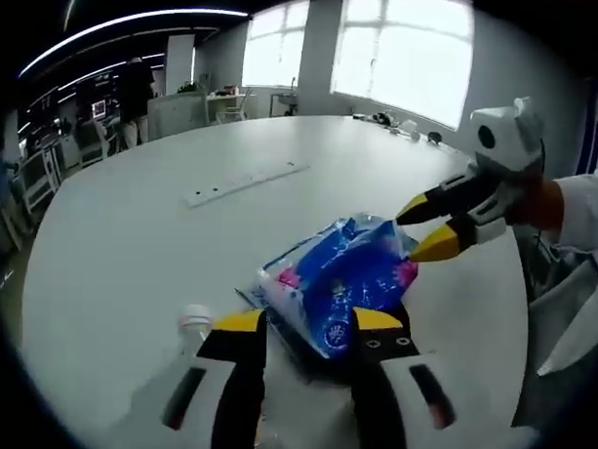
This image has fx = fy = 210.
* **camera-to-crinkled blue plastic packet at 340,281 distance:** 17 centimetres
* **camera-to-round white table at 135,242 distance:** 23 centimetres
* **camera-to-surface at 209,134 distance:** 67 centimetres
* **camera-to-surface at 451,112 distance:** 151 centimetres
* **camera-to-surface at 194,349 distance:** 11 centimetres
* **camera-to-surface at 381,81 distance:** 191 centimetres
